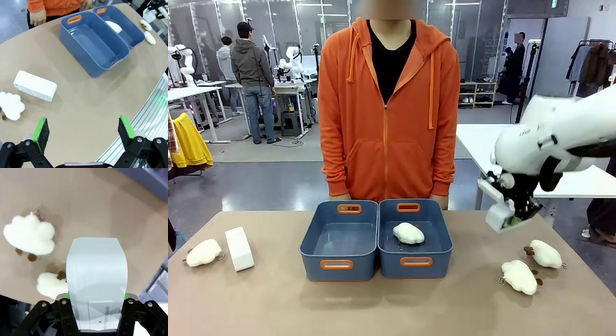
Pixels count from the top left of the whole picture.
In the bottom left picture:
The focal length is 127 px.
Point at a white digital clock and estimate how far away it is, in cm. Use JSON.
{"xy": [96, 269], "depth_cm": 8.5}
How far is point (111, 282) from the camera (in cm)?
8.9
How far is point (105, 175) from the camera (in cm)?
21.1
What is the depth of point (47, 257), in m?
0.274
